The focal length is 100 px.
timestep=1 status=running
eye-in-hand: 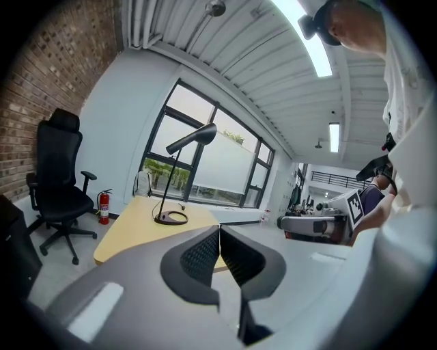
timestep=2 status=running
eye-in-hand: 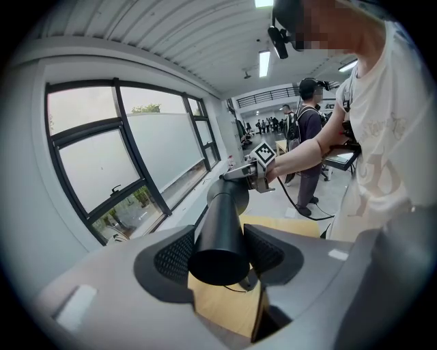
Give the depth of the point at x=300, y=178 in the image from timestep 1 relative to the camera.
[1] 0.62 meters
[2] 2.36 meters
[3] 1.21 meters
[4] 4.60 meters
4
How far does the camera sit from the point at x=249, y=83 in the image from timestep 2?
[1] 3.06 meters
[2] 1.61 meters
1
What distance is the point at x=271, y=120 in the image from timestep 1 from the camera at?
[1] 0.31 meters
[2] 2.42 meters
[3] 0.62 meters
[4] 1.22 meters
2
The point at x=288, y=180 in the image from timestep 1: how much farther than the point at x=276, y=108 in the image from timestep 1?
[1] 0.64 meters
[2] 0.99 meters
2
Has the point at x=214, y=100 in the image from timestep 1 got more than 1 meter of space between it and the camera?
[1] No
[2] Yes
2
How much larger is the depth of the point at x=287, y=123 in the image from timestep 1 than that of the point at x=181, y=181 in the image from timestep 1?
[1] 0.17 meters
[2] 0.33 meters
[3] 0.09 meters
2
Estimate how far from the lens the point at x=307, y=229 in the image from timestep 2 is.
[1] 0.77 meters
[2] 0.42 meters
2
